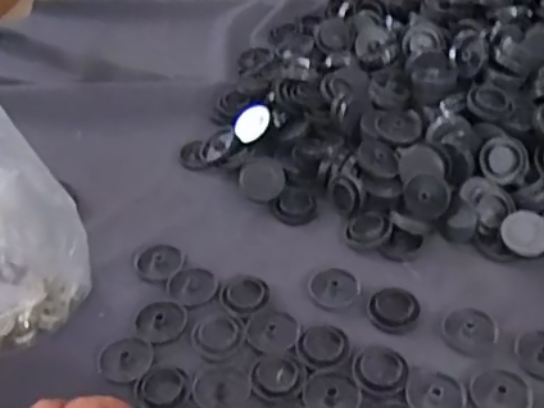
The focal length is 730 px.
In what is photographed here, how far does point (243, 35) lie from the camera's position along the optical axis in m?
0.733

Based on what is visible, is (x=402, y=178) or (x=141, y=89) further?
(x=141, y=89)

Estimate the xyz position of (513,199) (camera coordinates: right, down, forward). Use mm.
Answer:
(171, -3, 520)

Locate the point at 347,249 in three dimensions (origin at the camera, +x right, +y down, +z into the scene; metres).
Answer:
(0.053, 0.032, 0.518)

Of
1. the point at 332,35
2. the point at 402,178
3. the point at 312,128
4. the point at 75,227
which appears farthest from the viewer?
the point at 332,35

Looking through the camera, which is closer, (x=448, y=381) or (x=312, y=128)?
(x=448, y=381)

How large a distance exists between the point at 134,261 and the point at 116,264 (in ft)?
0.043

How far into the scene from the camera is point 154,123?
2.116ft

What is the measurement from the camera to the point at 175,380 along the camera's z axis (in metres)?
0.439

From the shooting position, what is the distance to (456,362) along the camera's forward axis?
44.0 cm

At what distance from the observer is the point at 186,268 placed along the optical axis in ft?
1.677

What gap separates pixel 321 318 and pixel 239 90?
247 mm

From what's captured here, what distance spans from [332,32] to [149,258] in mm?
281

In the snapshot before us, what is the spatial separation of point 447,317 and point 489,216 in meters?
0.090

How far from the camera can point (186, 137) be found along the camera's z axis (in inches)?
24.89

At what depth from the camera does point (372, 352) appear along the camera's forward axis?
0.447m

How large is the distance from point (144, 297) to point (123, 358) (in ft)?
0.183

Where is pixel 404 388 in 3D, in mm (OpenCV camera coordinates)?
(77, 107, 428)

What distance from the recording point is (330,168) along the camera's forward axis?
0.548 m

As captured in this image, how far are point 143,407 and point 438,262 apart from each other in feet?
0.723

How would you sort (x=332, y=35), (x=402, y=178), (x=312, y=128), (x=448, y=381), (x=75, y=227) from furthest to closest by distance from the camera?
(x=332, y=35) → (x=312, y=128) → (x=402, y=178) → (x=75, y=227) → (x=448, y=381)

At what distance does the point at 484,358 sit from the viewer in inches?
17.39

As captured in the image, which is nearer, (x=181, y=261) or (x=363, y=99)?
(x=181, y=261)
